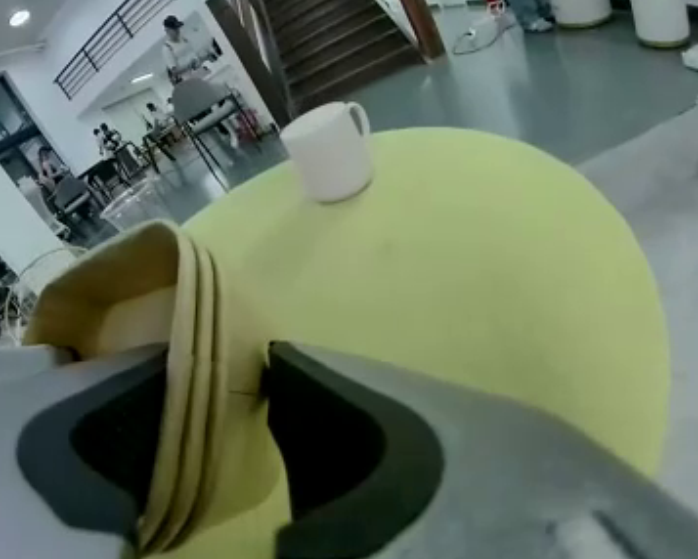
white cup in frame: Yes.
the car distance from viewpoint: Not in view.
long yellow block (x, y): Long yellow block not found.
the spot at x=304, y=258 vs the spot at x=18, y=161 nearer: The spot at x=304, y=258.
